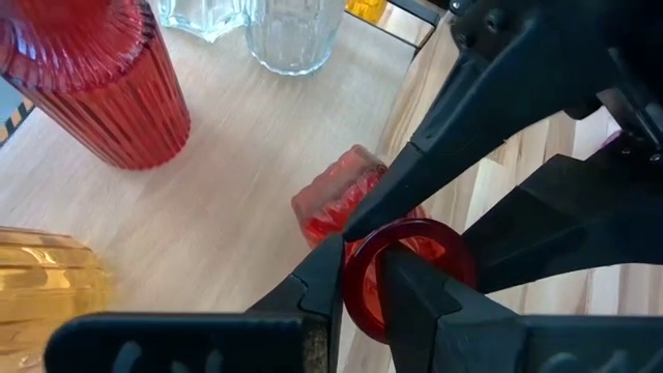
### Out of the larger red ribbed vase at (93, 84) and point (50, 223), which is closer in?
the larger red ribbed vase at (93, 84)

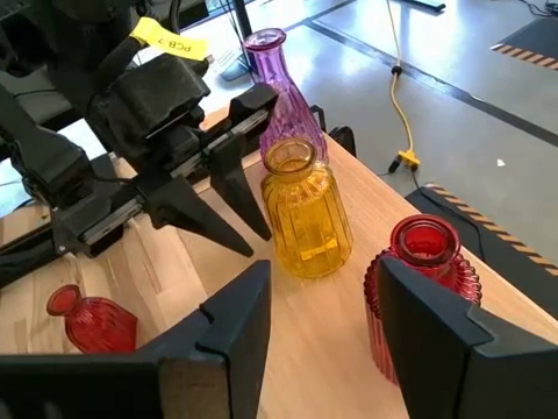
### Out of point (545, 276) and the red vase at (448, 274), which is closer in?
the red vase at (448, 274)

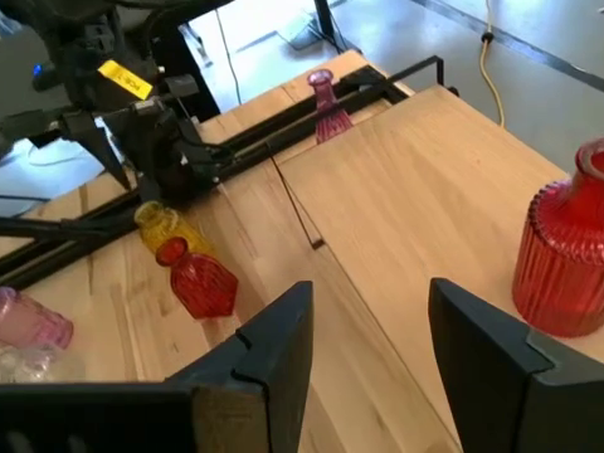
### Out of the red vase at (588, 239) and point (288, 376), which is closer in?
point (288, 376)

